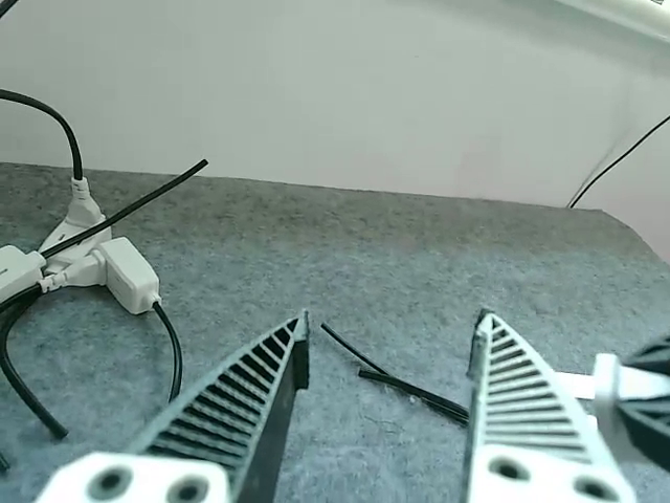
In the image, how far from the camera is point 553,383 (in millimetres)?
101

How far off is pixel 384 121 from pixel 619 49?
312 mm

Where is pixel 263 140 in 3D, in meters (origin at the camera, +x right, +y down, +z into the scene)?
(-0.072, -0.110, 0.473)

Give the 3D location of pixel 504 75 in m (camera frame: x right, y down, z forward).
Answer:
(0.189, -0.196, 0.532)

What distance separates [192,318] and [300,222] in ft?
0.54

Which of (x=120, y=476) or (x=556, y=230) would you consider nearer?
(x=120, y=476)

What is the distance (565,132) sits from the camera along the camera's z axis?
63.5cm

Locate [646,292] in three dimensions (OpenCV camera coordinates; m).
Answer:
(0.352, 0.047, 0.536)

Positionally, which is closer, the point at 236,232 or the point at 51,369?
the point at 51,369

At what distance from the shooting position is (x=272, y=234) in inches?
16.60

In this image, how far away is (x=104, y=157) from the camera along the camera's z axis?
42.3cm

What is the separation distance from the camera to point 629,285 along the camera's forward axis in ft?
1.76

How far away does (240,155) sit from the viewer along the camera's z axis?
47.3cm

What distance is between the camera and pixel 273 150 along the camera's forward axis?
0.48 m

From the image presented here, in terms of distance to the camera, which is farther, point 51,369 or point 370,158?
point 370,158

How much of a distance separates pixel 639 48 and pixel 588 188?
206 mm

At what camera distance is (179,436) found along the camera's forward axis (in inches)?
3.18

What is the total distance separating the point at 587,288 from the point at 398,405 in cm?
30.4

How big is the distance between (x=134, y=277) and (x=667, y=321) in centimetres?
51.8

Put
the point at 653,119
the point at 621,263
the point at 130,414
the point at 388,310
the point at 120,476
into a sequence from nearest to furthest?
the point at 120,476 → the point at 130,414 → the point at 388,310 → the point at 621,263 → the point at 653,119

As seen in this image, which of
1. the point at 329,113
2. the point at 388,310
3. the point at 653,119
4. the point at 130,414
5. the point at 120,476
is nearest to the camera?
the point at 120,476

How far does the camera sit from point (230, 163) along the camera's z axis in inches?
18.70

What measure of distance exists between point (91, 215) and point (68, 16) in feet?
0.48
